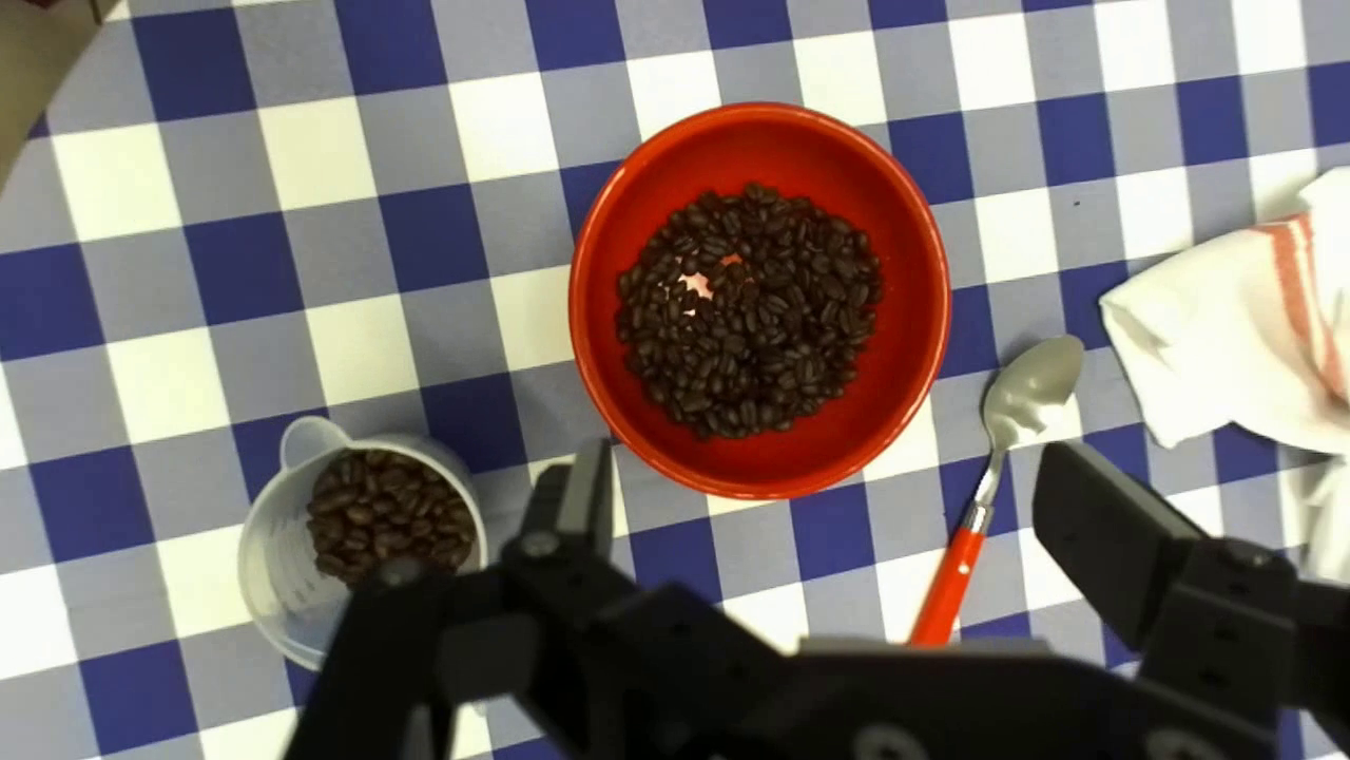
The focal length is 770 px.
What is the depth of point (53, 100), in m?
0.320
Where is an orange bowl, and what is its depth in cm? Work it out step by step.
Location: (759, 467)
Edges: (674, 480), (844, 124)
Size in pixels = √((844 - 674)² + (480 - 124)²) = 395 px
Physical size ≈ 16.6 cm
Depth = focal length · physical size / size in pixels = 770 · 16.6 / 395 = 32.4 cm
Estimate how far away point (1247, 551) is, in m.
0.116
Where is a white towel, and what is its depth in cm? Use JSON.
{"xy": [1213, 327], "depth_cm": 40.3}
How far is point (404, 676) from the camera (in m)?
0.090
